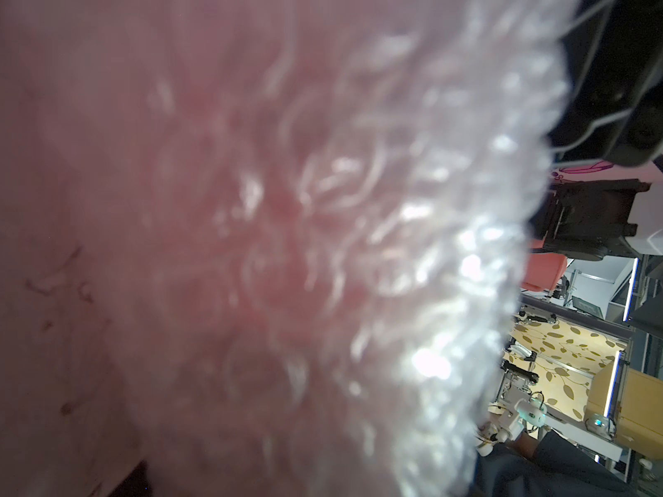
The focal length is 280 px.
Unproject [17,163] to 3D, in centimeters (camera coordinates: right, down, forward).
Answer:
(-5.1, -1.3, 3.9)

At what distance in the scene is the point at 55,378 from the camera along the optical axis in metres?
0.05

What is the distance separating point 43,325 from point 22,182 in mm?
26

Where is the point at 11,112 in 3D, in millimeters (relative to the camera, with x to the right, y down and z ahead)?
(-49, -20, 37)

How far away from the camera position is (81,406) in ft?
0.19

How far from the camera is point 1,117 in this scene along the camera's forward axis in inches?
1.43

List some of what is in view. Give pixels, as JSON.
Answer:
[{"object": "bottle", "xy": [278, 240]}]

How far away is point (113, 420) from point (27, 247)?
0.149 feet

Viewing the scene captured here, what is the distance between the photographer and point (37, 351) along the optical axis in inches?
1.89

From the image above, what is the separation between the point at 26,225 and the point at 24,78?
22mm

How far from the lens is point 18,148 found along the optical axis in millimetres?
39

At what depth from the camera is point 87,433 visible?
6.0 centimetres

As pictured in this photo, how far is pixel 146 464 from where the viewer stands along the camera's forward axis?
2.58 inches

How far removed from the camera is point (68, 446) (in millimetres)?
57
